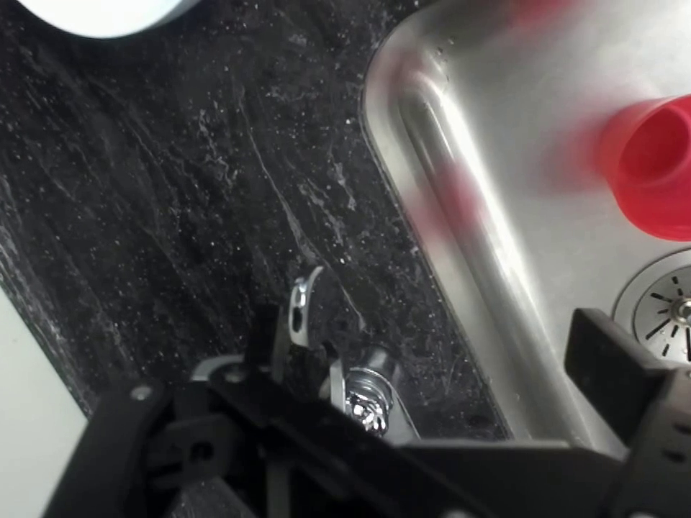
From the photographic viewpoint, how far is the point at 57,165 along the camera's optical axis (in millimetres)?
234

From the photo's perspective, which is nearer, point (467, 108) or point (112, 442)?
point (112, 442)

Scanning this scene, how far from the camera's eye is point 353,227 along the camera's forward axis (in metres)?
0.266

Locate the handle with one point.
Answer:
(300, 310)

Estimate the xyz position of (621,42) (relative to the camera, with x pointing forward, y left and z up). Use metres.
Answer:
(0.336, -0.172, 0.135)

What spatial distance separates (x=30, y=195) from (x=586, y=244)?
0.343 meters

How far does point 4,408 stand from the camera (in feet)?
0.618

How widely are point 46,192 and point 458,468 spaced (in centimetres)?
20.9

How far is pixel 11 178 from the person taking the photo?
210 mm

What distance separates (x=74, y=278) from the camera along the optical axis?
0.219m

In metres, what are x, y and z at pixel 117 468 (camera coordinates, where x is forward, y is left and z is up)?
(0.085, 0.037, -0.034)

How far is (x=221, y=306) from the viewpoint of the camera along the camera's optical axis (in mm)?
299

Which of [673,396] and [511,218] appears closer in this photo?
[673,396]

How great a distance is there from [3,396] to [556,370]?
13.93 inches

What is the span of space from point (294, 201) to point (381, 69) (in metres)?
0.077

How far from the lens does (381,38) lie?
0.767 ft

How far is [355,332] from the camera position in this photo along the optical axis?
11.18 inches

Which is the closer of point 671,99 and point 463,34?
point 671,99
